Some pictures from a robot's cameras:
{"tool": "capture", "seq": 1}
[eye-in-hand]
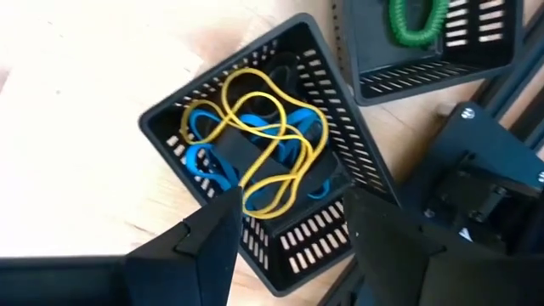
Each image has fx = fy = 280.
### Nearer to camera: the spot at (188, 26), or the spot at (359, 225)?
the spot at (359, 225)

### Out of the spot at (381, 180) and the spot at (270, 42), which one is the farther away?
the spot at (381, 180)

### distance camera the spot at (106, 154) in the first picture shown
20.3 cm

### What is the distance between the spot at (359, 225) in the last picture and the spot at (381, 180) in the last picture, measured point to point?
11.2 cm

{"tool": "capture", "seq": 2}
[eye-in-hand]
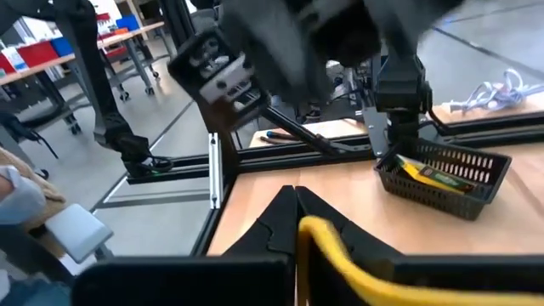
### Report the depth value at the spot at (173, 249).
163.7 cm

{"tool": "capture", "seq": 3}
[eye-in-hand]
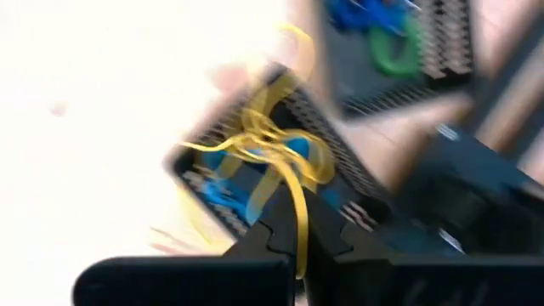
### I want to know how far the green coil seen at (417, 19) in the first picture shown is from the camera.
20.9 cm

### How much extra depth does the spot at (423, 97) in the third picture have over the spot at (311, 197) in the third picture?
16.1 cm

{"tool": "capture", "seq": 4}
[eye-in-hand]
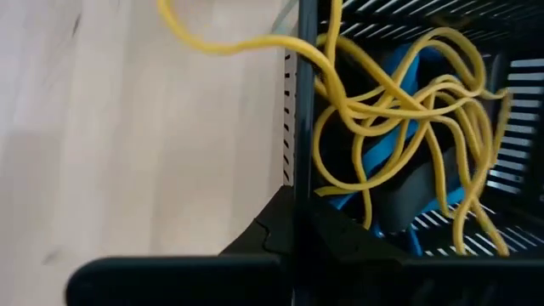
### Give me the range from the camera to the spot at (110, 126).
30.6 cm

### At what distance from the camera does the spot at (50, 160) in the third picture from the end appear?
344.0 cm

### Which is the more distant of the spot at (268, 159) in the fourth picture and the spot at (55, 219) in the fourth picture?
the spot at (268, 159) in the fourth picture

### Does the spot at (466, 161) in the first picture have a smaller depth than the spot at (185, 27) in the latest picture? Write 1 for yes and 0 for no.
1

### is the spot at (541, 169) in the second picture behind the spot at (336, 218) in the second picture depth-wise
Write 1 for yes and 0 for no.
1

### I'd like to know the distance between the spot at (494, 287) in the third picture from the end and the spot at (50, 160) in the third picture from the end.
441.2 cm

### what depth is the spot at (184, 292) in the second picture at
3.4 cm

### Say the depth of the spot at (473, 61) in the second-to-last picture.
24.2 cm

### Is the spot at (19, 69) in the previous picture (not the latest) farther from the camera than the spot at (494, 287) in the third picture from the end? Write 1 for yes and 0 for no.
1

